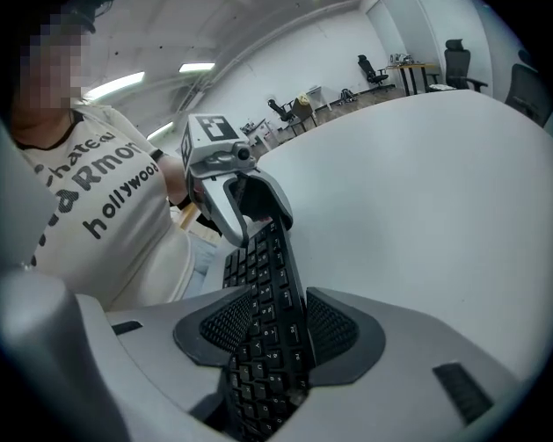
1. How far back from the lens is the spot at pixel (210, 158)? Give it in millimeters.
about 156 millimeters
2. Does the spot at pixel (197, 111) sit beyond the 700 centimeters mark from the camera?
no
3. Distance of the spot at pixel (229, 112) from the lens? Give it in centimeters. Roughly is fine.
about 389 centimeters
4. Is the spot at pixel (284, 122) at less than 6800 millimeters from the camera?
yes
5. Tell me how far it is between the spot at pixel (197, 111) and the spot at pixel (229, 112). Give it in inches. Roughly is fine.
about 56 inches
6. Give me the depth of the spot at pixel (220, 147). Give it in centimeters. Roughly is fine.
about 16 centimeters
